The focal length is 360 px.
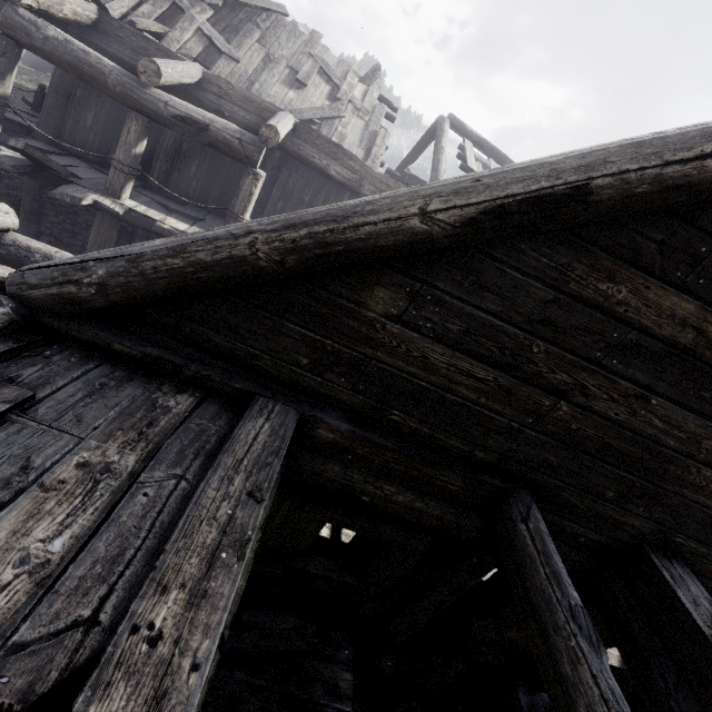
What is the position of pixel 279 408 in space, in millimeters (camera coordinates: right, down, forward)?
(-607, 421, 2834)

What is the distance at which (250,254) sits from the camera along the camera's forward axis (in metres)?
2.34

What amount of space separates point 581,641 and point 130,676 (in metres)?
2.36

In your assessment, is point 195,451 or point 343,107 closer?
point 195,451

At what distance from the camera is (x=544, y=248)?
8.00 ft

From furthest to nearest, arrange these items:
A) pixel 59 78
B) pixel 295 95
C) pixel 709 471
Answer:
pixel 295 95, pixel 59 78, pixel 709 471

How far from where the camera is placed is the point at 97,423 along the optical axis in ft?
7.50

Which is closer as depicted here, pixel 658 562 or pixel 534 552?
pixel 534 552

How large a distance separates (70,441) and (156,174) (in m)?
9.13

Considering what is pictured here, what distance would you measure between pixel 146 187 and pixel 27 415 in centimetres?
901

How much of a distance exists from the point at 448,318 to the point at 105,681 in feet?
8.43

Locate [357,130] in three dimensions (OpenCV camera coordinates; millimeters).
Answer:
(51, -6902, 10906)

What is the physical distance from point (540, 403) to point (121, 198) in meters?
8.51

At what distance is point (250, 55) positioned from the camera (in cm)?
985

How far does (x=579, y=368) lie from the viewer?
2.77 metres

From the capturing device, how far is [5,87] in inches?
253

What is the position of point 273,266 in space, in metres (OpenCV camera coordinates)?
(-0.55, -0.60, 2.38)

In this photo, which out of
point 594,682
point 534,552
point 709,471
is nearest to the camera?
point 594,682

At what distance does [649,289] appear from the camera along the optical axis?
8.18 ft

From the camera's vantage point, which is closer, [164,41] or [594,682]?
[594,682]

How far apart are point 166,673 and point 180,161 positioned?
10469 millimetres

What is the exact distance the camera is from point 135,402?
2.54m

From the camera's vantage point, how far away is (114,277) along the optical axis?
249 centimetres
